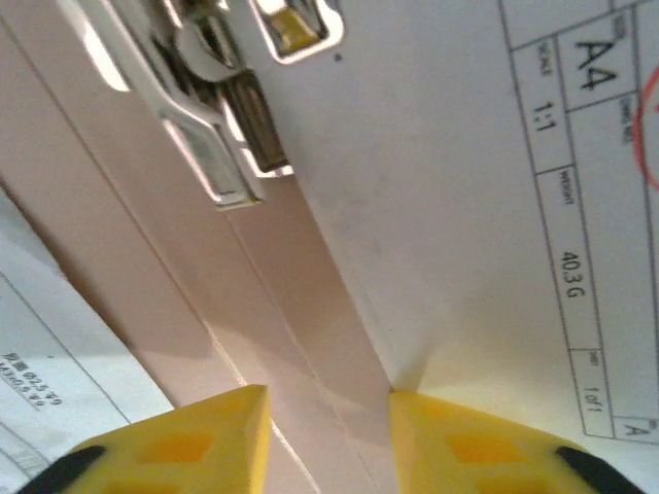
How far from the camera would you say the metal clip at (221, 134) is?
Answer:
0.062 metres
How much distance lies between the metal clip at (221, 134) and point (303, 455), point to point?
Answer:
0.100 metres
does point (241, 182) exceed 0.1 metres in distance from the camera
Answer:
nope
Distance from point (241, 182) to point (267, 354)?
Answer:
0.048 metres
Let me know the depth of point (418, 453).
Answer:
0.072 metres
